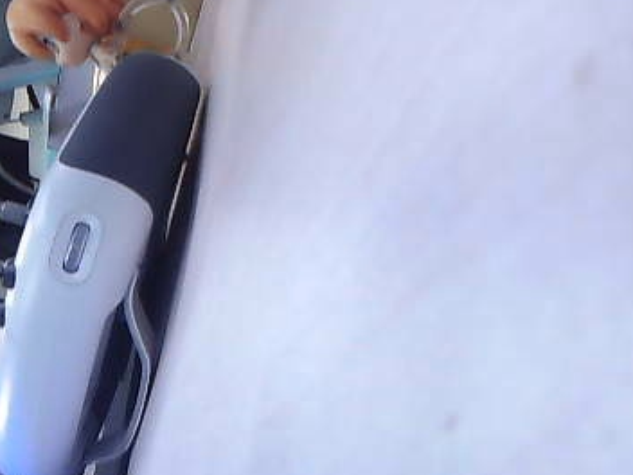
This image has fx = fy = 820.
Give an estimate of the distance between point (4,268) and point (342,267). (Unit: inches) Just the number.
9.4
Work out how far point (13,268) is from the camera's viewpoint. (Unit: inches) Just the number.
11.8
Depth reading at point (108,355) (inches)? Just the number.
12.4
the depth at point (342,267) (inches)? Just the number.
3.6
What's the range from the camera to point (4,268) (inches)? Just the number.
11.9
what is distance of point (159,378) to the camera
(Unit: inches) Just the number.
12.1
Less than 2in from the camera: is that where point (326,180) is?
no
